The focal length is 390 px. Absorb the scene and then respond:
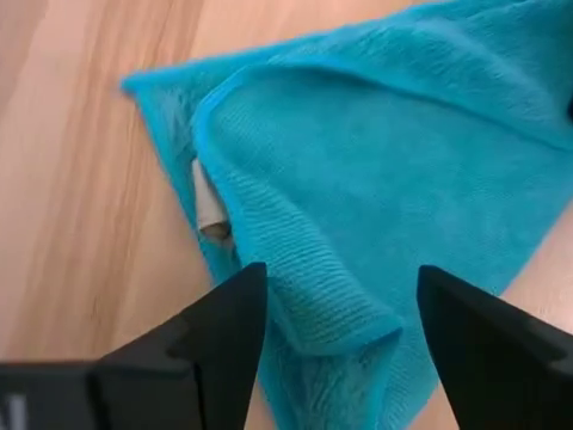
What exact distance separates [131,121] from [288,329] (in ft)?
0.288

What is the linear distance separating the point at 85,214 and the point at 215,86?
0.062 meters

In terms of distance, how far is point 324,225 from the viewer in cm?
14.5

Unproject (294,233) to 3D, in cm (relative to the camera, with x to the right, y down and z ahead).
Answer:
(0.3, 0.6, 13.3)

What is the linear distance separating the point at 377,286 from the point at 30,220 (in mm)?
118

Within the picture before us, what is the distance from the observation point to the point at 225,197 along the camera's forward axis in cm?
13.1

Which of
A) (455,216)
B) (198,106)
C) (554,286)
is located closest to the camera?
(198,106)

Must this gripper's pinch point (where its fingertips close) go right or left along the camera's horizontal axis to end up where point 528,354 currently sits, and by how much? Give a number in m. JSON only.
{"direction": "right", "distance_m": 0.021}

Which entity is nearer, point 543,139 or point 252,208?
point 252,208

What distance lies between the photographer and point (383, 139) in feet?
0.522

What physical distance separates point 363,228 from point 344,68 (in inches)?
2.50

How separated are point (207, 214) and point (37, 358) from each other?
0.209ft

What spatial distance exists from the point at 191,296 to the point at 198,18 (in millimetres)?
104

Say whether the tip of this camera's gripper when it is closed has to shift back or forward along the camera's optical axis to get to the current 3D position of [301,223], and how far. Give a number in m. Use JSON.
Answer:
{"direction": "forward", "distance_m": 0.027}

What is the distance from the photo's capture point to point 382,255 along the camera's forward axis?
0.493 feet

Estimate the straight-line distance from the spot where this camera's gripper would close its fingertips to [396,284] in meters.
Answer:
0.049

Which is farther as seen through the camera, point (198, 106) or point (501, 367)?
point (198, 106)

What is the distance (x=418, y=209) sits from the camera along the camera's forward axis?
0.159 metres

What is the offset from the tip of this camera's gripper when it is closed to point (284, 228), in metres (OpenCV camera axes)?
(-0.018, -0.014, 0.024)

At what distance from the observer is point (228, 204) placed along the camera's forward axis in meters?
0.130

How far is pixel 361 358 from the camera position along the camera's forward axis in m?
0.130

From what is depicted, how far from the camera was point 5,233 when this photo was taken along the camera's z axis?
0.391 feet

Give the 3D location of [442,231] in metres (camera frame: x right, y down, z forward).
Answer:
(0.066, 0.007, 0.160)

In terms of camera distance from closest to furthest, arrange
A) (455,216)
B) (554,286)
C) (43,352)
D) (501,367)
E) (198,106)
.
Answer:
(501,367) → (43,352) → (198,106) → (455,216) → (554,286)

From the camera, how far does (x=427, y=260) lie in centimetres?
15.5

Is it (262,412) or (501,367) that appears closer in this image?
(501,367)

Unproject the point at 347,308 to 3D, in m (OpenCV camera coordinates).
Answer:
(0.020, 0.031, 0.126)
